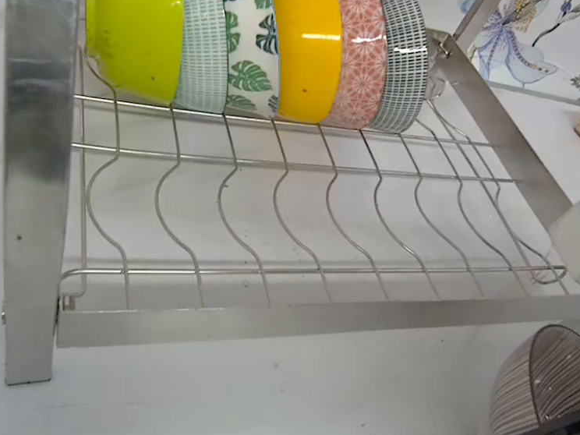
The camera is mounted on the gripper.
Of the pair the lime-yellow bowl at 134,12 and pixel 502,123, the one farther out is pixel 502,123.
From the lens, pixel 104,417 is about 26 cm away.
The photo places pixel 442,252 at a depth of 43 cm.
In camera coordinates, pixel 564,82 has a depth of 75 cm.
